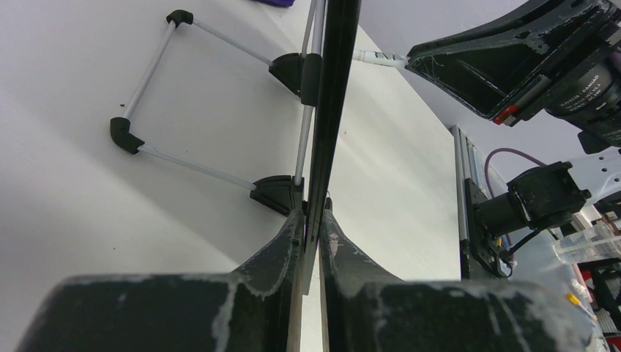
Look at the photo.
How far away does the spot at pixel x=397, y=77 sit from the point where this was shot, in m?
0.643
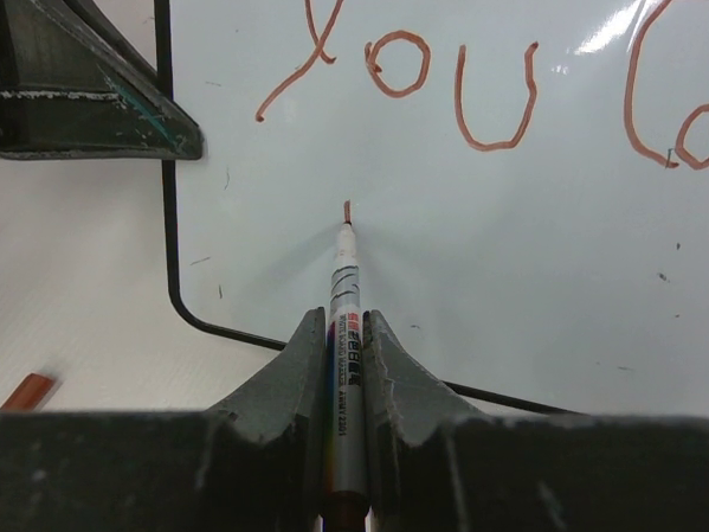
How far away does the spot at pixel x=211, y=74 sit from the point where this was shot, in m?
0.187
